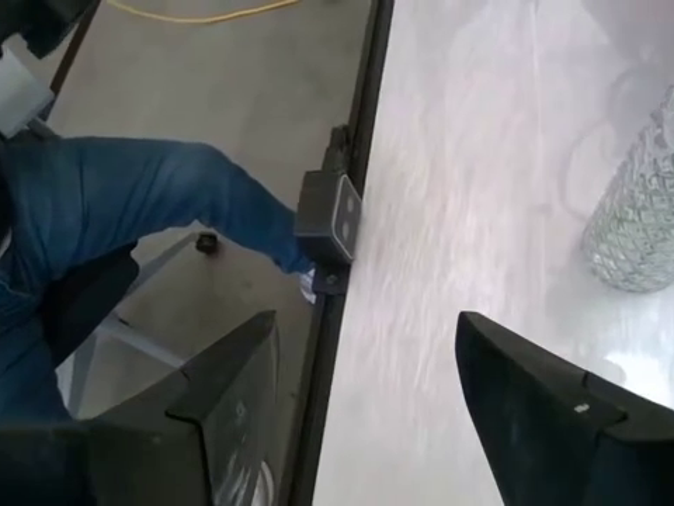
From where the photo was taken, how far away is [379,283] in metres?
0.295

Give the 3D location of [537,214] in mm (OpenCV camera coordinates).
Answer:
(126, -24, 289)

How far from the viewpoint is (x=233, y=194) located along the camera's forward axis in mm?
886

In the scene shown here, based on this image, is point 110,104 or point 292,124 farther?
point 110,104

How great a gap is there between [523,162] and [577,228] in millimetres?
57

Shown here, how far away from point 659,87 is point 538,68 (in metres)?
0.077

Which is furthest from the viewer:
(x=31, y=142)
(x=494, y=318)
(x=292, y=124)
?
(x=292, y=124)

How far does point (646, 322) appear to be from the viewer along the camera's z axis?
250mm

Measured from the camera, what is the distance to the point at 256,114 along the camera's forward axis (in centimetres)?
152.8

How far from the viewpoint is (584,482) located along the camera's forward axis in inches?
2.42

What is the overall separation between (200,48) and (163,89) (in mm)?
216

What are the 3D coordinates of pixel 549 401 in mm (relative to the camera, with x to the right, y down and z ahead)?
(32, 23, 69)

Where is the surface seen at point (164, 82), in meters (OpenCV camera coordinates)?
(-0.653, -0.646, 1.705)

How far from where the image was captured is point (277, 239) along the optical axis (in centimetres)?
100.3

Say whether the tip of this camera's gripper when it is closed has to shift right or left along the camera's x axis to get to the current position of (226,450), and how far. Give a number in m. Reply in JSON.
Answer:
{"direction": "left", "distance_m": 0.025}

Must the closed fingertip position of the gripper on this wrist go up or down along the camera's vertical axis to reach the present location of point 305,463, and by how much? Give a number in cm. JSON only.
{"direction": "down", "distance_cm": 10.2}

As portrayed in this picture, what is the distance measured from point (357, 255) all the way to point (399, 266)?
29mm

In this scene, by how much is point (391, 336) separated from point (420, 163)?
125 mm

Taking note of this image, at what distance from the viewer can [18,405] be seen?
62.6 cm

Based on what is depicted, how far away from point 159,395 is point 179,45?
6.534 ft

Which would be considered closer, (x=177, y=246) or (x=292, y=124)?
(x=177, y=246)

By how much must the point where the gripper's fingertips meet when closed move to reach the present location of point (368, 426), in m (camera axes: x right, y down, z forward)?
(0.010, 0.081, 0.153)

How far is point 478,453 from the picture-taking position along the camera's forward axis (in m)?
0.244

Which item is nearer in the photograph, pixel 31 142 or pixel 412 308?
pixel 412 308

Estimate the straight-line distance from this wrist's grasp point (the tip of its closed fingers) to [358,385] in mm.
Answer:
174

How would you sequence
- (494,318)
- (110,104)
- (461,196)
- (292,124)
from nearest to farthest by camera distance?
(494,318), (461,196), (292,124), (110,104)

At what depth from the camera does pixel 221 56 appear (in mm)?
1685
